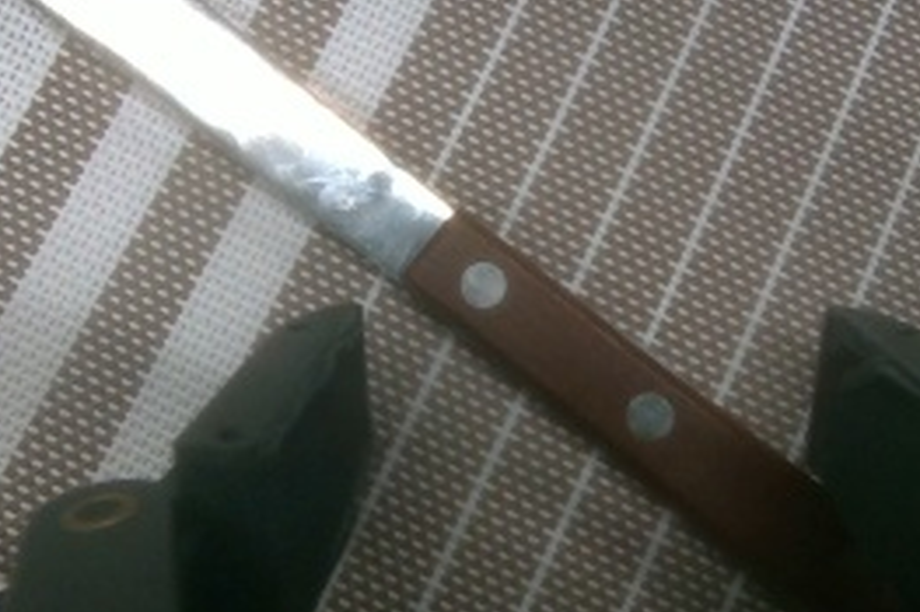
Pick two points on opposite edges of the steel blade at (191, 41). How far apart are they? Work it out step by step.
Actual size ~ 1.4 cm
Edges: (153, 89), (213, 15)
Size in pixels = sqrt((213 - 153)**2 + (89 - 15)**2) = 95 px
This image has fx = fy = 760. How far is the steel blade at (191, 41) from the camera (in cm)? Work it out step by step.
Depth = focal length * actual size / size in pixels = 760 * 1.4 / 95 = 11.2 cm
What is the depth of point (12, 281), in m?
0.113
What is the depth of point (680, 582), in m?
0.114
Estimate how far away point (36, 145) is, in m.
0.116
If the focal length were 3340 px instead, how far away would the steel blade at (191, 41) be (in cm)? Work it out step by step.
Depth = focal length * actual size / size in pixels = 3340 * 1.4 / 95 = 49.2 cm
